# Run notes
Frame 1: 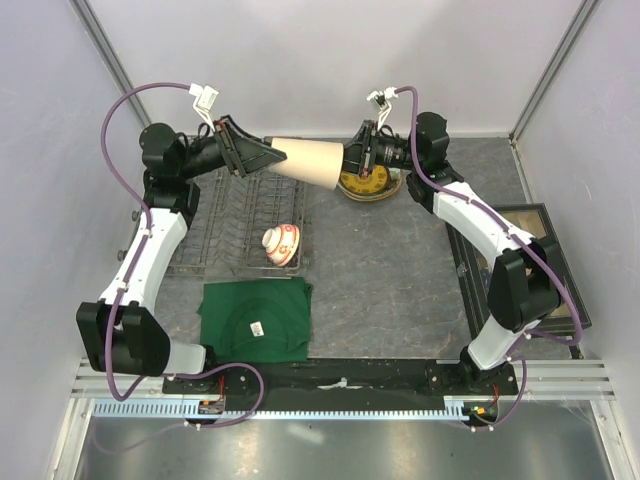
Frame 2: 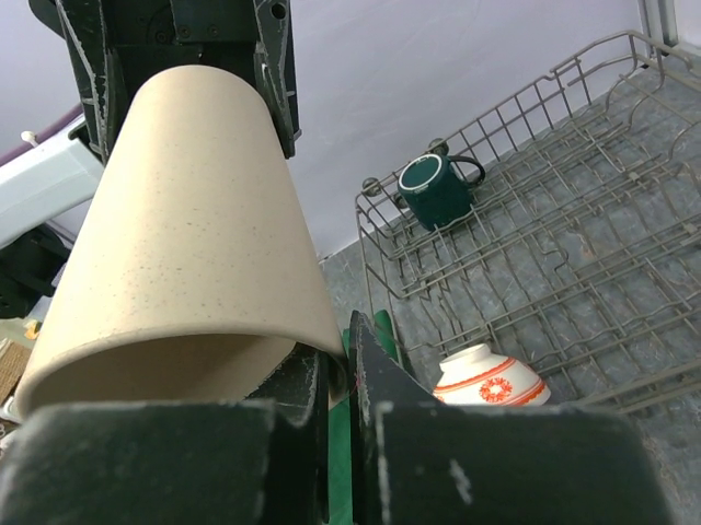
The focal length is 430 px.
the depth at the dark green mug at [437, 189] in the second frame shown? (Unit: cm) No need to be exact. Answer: I'd say 60 centimetres.
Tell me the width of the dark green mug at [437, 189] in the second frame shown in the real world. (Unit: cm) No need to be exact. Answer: roughly 11 centimetres
